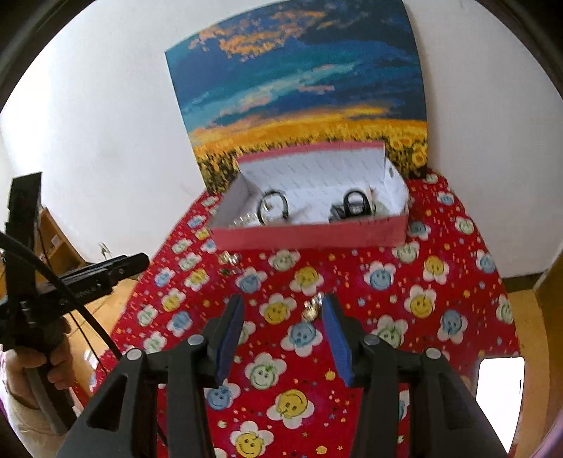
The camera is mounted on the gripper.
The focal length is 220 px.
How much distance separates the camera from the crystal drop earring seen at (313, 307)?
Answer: ~8.8 inches
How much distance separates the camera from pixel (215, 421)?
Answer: ~5.9 inches
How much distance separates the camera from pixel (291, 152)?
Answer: ~14.0 inches
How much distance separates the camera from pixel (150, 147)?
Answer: ~19.8 inches
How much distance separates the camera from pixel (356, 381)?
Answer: ~2.5 inches
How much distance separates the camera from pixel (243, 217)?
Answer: ~15.2 inches
